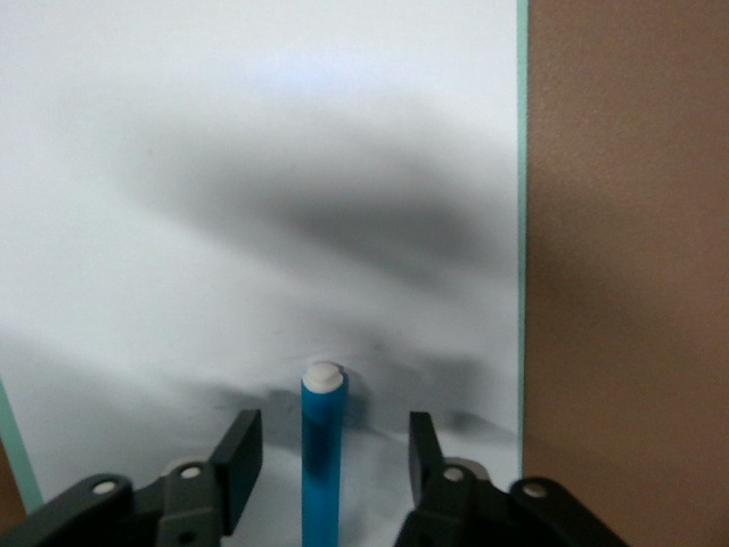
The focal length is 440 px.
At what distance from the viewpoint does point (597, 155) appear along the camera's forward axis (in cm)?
14.7

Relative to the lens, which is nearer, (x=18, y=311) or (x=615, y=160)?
(x=615, y=160)

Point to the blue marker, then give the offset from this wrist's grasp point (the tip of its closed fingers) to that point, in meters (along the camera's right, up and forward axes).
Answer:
(322, 445), offset (-0.006, -0.004, 0.002)

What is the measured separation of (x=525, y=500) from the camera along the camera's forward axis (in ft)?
0.339

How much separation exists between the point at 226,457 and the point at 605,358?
0.138 metres

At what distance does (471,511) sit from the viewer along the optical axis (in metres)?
0.102

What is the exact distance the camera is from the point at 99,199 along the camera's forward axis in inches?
6.27

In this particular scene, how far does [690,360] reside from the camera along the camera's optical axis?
0.537ft

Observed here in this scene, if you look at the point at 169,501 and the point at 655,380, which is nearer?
the point at 169,501

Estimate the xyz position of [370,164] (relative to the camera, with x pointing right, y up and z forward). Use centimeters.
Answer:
(0.1, 3.8, 15.1)

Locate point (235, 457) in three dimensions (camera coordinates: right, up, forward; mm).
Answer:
(-38, -53, 127)

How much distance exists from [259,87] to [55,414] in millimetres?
160

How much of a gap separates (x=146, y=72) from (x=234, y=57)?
0.031 meters

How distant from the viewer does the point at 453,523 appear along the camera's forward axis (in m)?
0.091

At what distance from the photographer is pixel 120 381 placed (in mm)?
179

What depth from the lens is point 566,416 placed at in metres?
0.173

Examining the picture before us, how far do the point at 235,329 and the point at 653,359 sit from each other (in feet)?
0.521

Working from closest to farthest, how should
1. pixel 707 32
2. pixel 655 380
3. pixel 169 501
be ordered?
pixel 169 501 < pixel 707 32 < pixel 655 380
